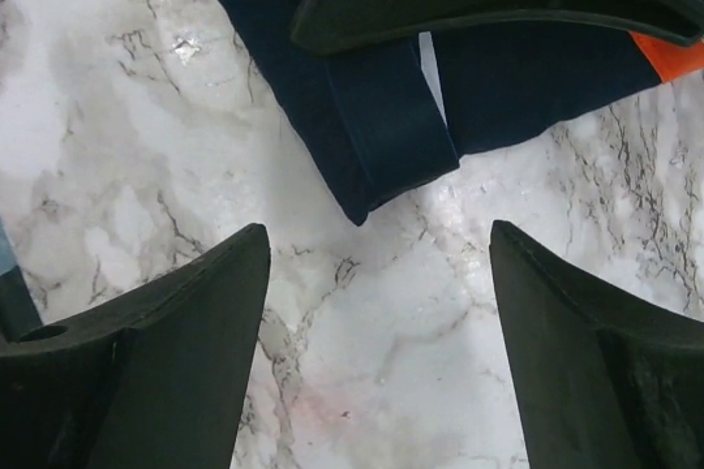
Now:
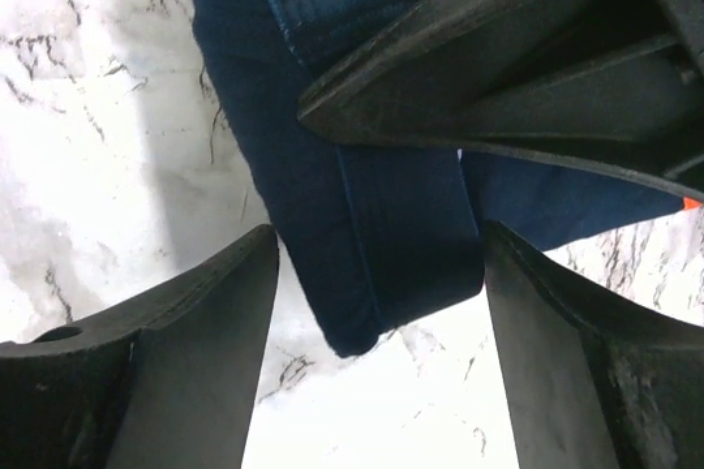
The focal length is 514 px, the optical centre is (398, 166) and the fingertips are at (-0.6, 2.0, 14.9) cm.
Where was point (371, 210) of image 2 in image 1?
[352, 100]
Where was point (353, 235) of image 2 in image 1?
[344, 125]
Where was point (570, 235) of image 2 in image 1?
[552, 116]
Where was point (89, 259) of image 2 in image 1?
[182, 183]
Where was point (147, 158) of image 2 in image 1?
[209, 103]
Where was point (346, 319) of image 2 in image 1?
[353, 195]
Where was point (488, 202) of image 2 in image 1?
[465, 97]
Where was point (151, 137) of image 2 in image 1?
[209, 87]
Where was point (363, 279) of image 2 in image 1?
[355, 157]
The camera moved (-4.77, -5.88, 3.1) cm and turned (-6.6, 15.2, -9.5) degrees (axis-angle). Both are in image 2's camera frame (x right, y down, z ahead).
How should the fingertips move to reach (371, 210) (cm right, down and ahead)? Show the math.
Match in image 1: (352, 100)
Lens distortion: small
Corrected for the turn = (352, 100) rotated by (6.6, -15.2, 9.5) degrees = (223, 13)
Parallax in y = 13 − 210 = -197 px
Pixels from centre = 13 − 166 = -153 px
Depth = (focal length × move down − pixels from centre × move ahead) ÷ parallax = (514 × (-5.88) − (-153) × 3.1) ÷ (-197) = (-3022.32 − (-474.3)) ÷ (-197) = -2548.02 ÷ (-197) = 12.9 cm
Right of the camera = (x − centre x) × depth ÷ focal length = (371 − 398) × 12.9 ÷ 514 = -0.7 cm
Down from the camera = (y − centre y) × depth ÷ focal length = (210 − 166) × 12.9 ÷ 514 = 1.1 cm
Offset = (right, down, depth) − fingertips = (-0.7, 1.1, 12.9) − (-0.6, 2.0, 14.9) = (-0.1, -0.9, -2.0) cm
Would the fingertips close on that exact spot? no
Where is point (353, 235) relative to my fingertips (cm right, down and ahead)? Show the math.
Match in image 1: (344, 125)
Lens distortion: small
Corrected for the turn = (344, 125) rotated by (6.6, -15.2, 9.5) degrees = (210, 39)
Parallax in y = 39 − 235 = -196 px
Pixels from centre = 39 − 166 = -127 px
Depth = (focal length × move down − pixels from centre × move ahead) ÷ parallax = (514 × (-5.88) − (-127) × 3.1) ÷ (-196) = (-3022.32 − (-393.7)) ÷ (-196) = -2628.62 ÷ (-196) = 13.4 cm
Right of the camera = (x − centre x) × depth ÷ focal length = (353 − 398) × 13.4 ÷ 514 = -1.2 cm
Down from the camera = (y − centre y) × depth ÷ focal length = (235 − 166) × 13.4 ÷ 514 = 1.8 cm
Offset = (right, down, depth) − fingertips = (-1.2, 1.8, 13.4) − (-0.6, 2.0, 14.9) = (-0.6, -0.2, -1.5) cm
Would the fingertips close on that exact spot? maybe
